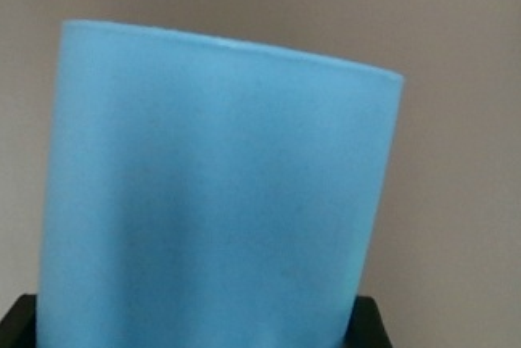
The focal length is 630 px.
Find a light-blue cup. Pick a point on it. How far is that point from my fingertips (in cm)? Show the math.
Where the fingertips would meet: pixel (195, 318), depth ≈ 16.4 cm
Light-blue cup: pixel (217, 165), depth ≈ 15.3 cm
Forward = object depth - fingertip depth = 15.3 - 16.4 = -1.1 cm
Right of the fingertips ≈ 0.6 cm
Down from the fingertips ≈ -4.2 cm
Straight-line distance = √(forward² + right² + down²) = √((-1.1)² + 0.6² + (-4.2)²) = 4.4 cm
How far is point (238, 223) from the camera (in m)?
0.16
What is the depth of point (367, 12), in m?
0.51
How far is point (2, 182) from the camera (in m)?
0.42
